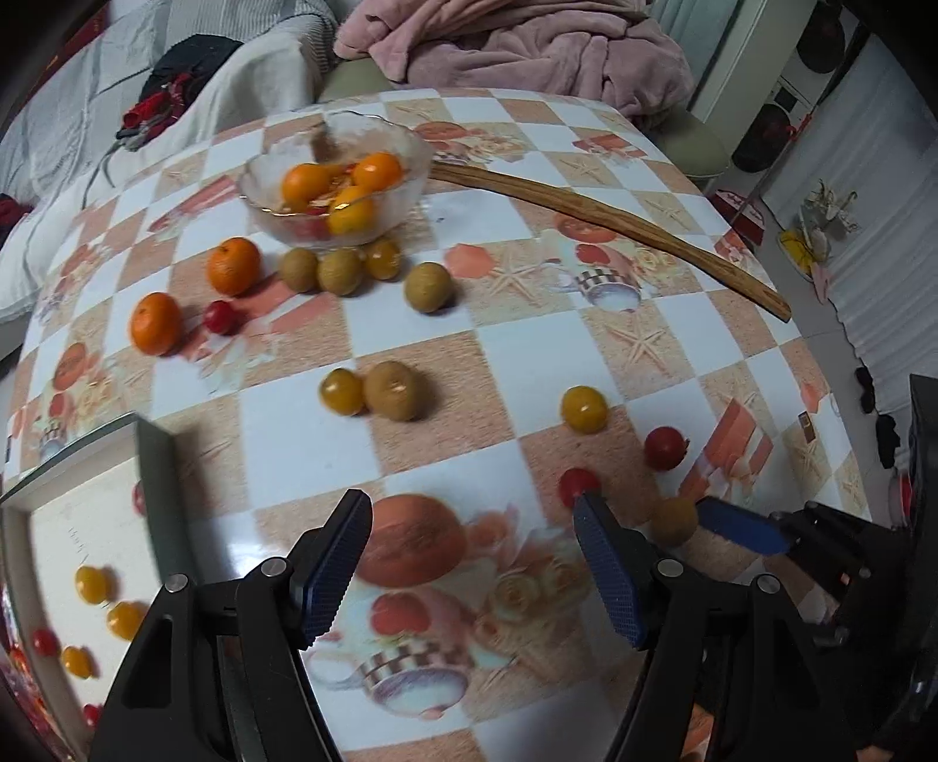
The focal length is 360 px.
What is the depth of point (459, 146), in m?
0.272
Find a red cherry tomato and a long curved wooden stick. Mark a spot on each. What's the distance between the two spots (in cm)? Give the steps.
Red cherry tomato: pixel (578, 480), depth: about 15.5 cm
Long curved wooden stick: pixel (558, 199), depth: about 24.0 cm
Gap across the image: about 19.0 cm
Depth gap = 24.0 - 15.5 = 8.5 cm
Straight-line distance = sqrt(gap across the image^2 + depth gap^2) = sqrt(19.0^2 + 8.5^2) = 20.8 cm
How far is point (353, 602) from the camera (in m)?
0.134
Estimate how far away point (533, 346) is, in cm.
19.5
